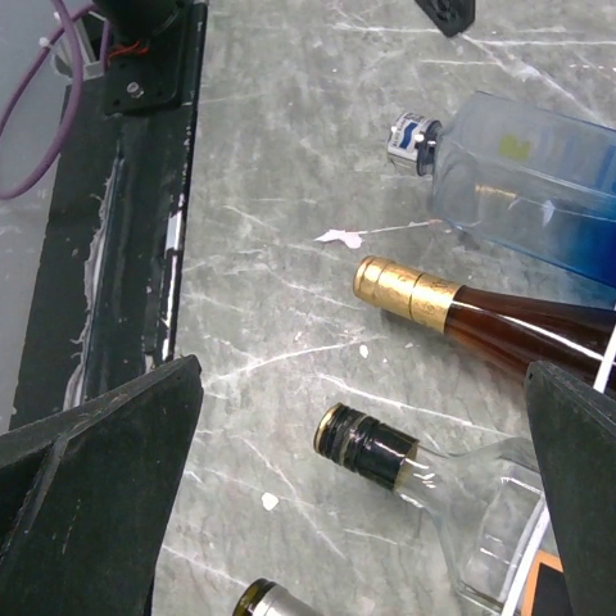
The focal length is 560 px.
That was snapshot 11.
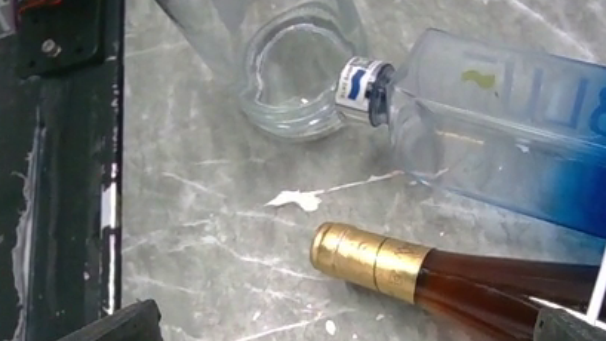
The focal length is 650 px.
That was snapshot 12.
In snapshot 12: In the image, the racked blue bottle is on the right.
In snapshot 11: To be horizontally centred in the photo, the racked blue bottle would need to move left.
